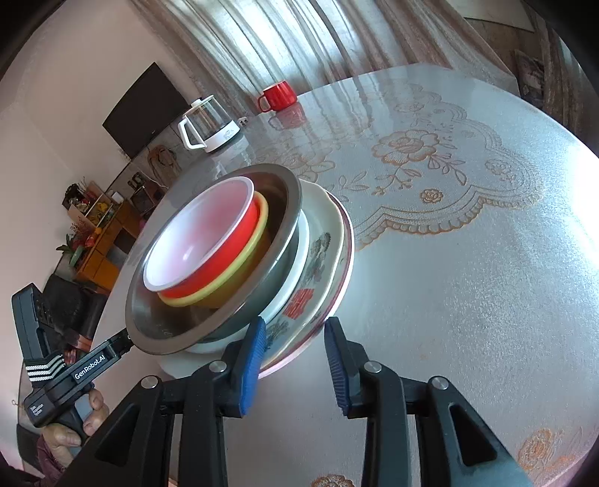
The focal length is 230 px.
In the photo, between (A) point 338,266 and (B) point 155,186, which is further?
(B) point 155,186

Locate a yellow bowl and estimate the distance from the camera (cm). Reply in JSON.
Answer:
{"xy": [225, 289], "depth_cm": 12.9}

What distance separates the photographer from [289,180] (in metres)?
0.143

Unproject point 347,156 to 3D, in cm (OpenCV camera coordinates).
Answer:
(6.7, -13.3, 26.6)

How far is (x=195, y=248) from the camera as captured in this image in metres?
0.198

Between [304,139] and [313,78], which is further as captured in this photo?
[313,78]

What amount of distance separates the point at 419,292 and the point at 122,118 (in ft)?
8.706

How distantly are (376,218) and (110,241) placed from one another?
2.920 metres

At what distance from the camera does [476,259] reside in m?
0.123

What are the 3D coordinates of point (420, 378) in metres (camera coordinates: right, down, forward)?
(0.071, 0.066, 0.103)

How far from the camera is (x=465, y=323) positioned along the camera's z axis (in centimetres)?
10.6

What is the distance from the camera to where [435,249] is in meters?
0.143

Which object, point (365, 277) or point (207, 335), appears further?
point (365, 277)

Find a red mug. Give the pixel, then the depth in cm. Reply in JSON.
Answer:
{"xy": [277, 96], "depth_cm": 56.2}

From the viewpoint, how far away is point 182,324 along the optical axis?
0.154 meters

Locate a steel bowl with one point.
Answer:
(262, 296)

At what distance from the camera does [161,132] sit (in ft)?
5.570

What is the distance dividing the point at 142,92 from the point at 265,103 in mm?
1790

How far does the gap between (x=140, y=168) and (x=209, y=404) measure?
2.759 m

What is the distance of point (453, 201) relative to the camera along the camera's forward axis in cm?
15.7
